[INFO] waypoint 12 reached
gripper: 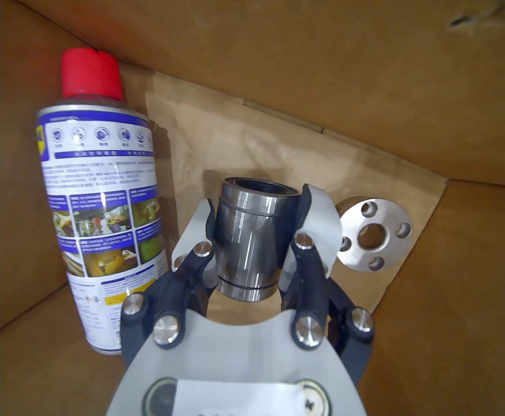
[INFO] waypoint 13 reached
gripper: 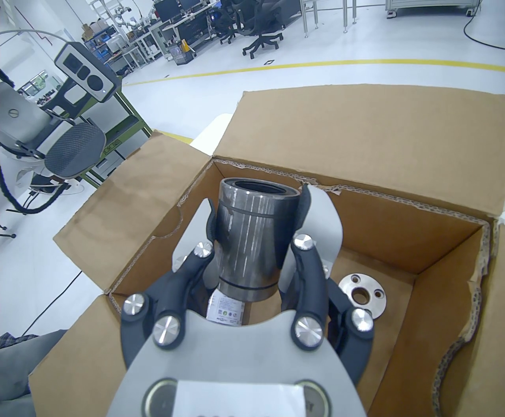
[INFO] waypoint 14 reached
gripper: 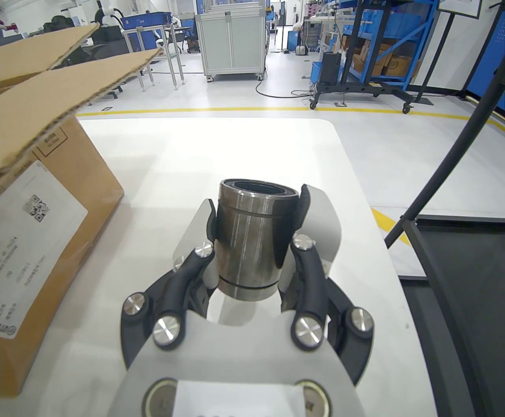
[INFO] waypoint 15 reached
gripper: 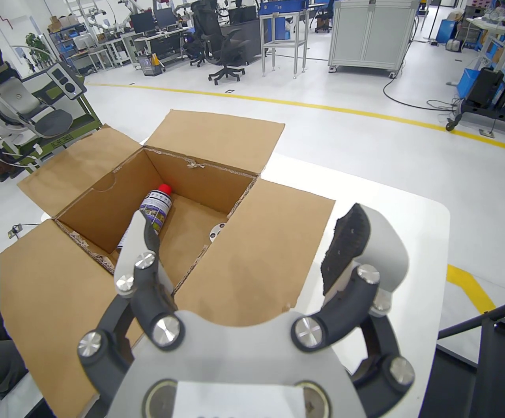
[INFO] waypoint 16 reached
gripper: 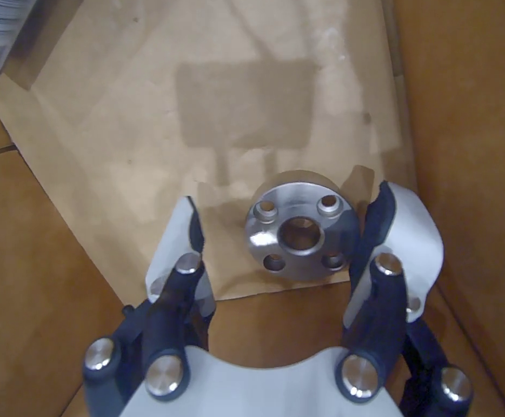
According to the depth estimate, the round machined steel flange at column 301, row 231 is fourteen centimetres from the camera.
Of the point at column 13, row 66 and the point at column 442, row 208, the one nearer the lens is the point at column 442, row 208.
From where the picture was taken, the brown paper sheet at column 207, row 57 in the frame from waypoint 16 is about twelve centimetres away.
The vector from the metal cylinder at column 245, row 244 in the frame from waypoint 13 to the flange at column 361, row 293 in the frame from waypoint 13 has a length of twenty-four centimetres.
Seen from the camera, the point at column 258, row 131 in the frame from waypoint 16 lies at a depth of thirteen centimetres.
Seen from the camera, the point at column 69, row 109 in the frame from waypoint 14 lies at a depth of seven centimetres.
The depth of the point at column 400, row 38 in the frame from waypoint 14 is two hundred centimetres.
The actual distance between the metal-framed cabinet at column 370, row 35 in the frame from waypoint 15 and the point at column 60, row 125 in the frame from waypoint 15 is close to three hundred fifty-five centimetres.
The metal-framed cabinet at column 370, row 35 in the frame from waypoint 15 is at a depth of two hundred twenty-six centimetres.
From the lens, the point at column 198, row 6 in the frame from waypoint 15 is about two hundred seventy-two centimetres away.
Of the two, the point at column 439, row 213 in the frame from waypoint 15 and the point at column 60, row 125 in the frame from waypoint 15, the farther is the point at column 439, row 213 in the frame from waypoint 15.
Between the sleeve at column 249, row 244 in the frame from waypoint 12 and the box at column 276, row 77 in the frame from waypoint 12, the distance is eight centimetres.
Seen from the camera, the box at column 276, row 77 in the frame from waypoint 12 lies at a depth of nine centimetres.
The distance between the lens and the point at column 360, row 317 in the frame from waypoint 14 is six centimetres.
